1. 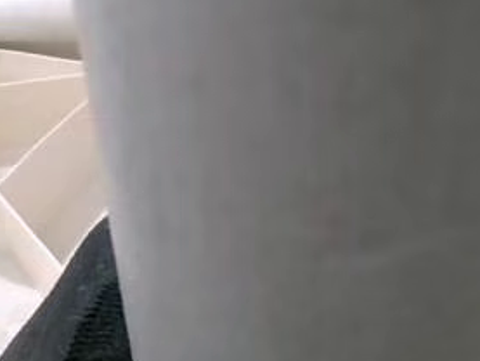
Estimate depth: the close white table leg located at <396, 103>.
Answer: 0.05m
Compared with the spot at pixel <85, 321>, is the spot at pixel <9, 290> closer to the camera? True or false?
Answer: False
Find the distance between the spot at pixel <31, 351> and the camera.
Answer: 0.06m
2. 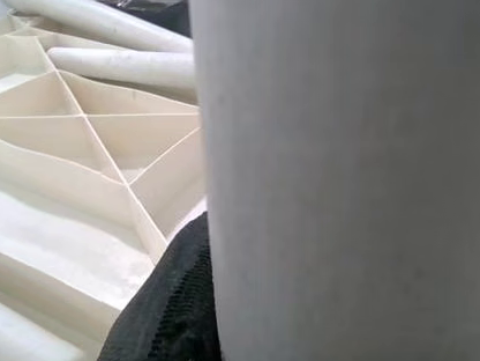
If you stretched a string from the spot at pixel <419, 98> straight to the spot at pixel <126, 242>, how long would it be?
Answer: 0.22m
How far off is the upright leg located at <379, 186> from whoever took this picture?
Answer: 0.05m
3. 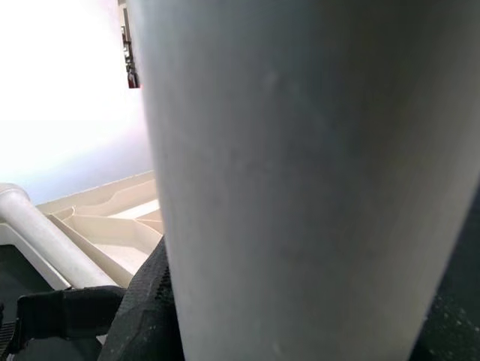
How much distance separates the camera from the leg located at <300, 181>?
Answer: 0.05m
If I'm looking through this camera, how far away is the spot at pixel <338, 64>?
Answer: 0.04m
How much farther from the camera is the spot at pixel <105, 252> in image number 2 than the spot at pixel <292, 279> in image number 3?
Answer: 0.18m
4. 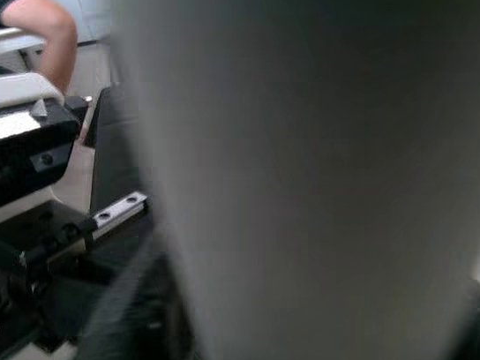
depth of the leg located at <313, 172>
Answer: 0.05m
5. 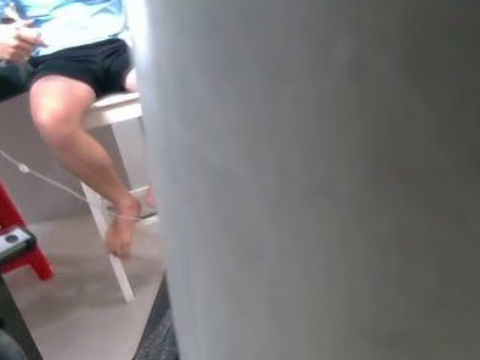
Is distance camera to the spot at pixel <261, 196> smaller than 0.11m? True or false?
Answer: True
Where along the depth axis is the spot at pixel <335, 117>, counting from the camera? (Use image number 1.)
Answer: 0.05m
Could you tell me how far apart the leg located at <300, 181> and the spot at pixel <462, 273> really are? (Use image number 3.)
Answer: 0.04m
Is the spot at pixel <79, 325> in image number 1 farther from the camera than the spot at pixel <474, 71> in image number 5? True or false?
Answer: True
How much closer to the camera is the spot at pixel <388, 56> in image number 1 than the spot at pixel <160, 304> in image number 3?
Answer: 0.02m
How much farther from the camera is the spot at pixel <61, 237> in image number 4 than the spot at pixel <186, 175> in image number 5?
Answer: 0.09m
